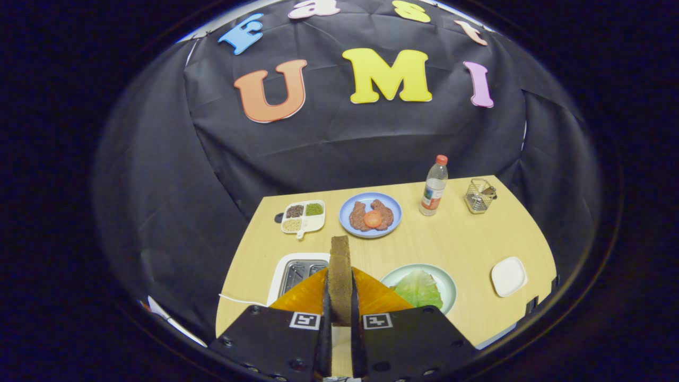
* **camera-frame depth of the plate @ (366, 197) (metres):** 0.63
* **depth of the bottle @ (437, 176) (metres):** 0.44
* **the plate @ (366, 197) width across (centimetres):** 21
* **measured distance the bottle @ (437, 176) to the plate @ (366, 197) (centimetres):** 27
